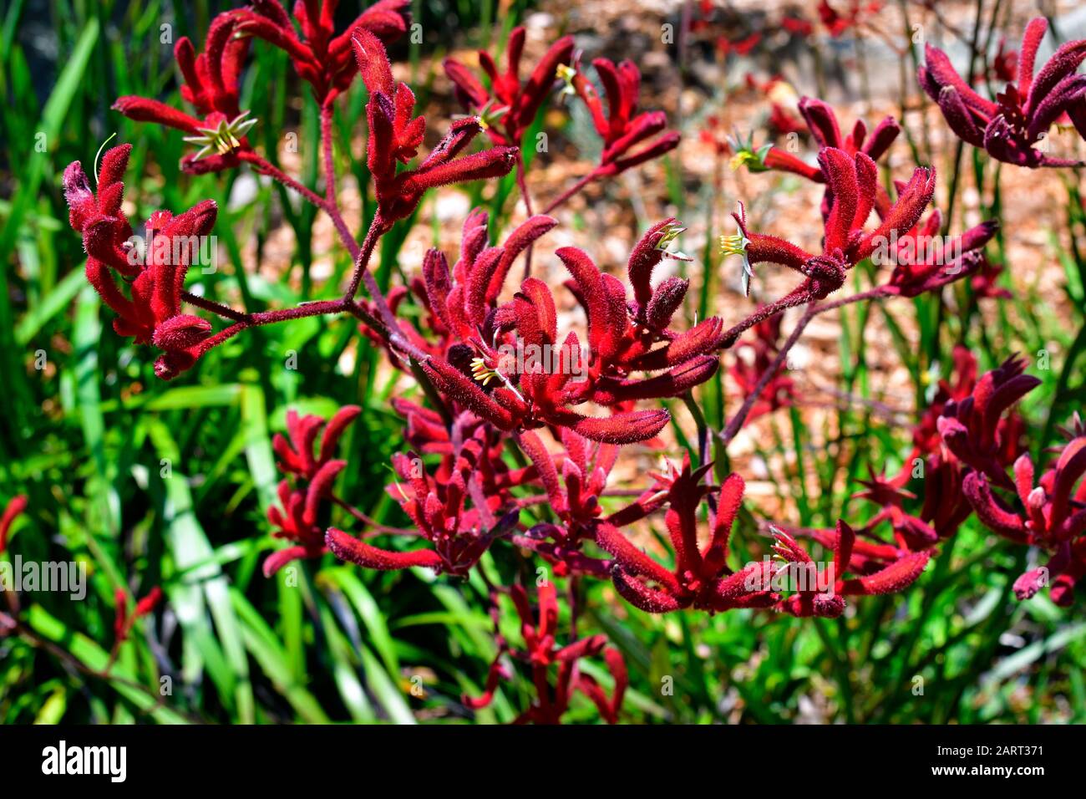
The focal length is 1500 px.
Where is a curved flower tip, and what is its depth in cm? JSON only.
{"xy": [378, 554], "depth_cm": 45.0}
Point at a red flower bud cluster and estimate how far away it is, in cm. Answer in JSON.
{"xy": [138, 267], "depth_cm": 40.5}
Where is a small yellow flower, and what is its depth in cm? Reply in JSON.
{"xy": [221, 136], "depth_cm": 45.4}
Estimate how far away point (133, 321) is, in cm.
40.8
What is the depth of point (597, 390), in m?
0.409
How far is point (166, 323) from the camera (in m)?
0.396
